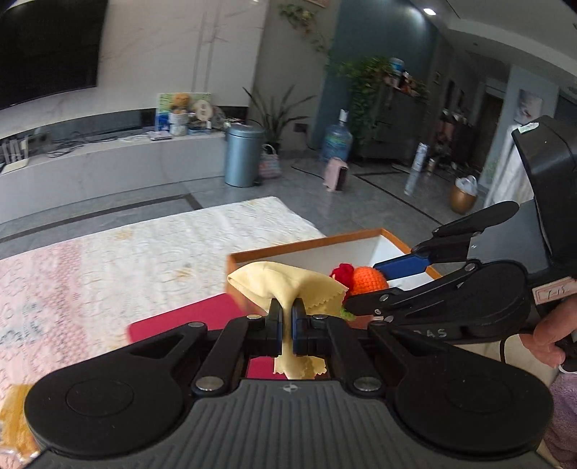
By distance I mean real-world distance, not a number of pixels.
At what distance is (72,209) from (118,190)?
0.327 m

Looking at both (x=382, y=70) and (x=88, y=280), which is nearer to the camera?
(x=88, y=280)

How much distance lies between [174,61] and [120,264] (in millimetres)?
1639

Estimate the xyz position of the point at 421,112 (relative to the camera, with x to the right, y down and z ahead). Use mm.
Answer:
(1723, -1679, 2930)

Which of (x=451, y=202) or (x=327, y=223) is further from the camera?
(x=451, y=202)

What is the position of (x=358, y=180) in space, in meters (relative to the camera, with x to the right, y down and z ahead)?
(0.616, -0.541, 2.325)

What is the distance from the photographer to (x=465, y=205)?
2.106m

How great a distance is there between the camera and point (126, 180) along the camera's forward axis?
1.426 m

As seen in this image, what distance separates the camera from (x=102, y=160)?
1259 millimetres

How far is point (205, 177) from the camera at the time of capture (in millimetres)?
1783

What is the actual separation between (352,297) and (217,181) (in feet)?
5.747

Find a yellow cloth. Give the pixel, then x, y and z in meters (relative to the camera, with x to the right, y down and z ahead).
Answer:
[285, 280], at (-0.002, 0.021, 0.142)

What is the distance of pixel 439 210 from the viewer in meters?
2.168

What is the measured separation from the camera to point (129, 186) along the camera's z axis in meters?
1.457

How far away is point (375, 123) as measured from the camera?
2.497 meters

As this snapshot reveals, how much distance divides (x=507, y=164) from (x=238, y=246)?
891 millimetres

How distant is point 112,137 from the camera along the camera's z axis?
1.417 metres

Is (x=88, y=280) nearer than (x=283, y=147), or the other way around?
(x=88, y=280)
